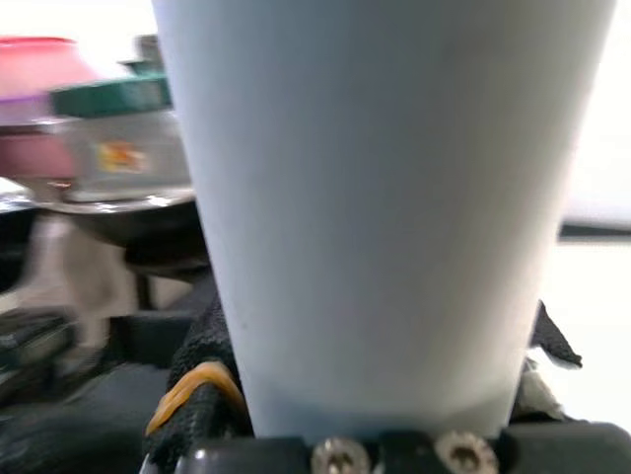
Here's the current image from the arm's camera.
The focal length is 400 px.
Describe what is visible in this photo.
A large, smooth, pale object fills the middle of the view, with dark gripper parts and two metal screws at the bottom edge. Behind it on the left are blurry containers, including a clear one with a green lid and some pink items. The right side is bright and mostly washed out.

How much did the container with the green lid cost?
The photo can't tell us.

Say which is more distant from the camera: the spot at pixel (366, 20) or the spot at pixel (383, 453).
The spot at pixel (383, 453) is more distant.

How much distance separates the camera from the point near (385, 197)?
46 mm or so.

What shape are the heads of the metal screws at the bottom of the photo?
Round.

